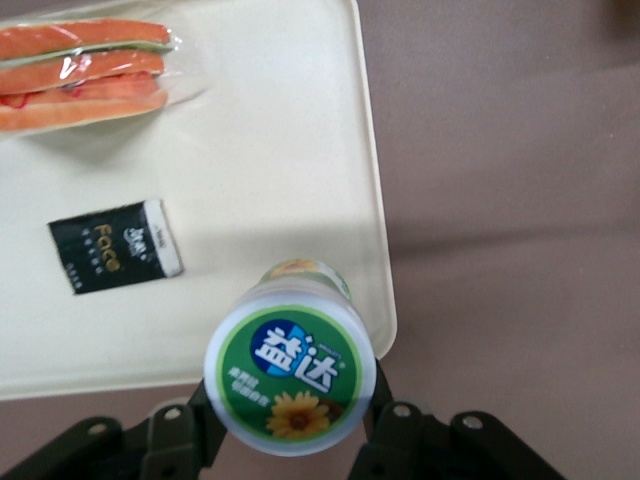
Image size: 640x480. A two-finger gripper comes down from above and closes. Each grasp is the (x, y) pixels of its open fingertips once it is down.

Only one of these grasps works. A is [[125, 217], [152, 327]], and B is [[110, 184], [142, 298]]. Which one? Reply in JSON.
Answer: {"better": "B", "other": "finger_hits_object"}

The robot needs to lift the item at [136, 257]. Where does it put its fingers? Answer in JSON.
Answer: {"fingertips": [[108, 192], [140, 291]]}

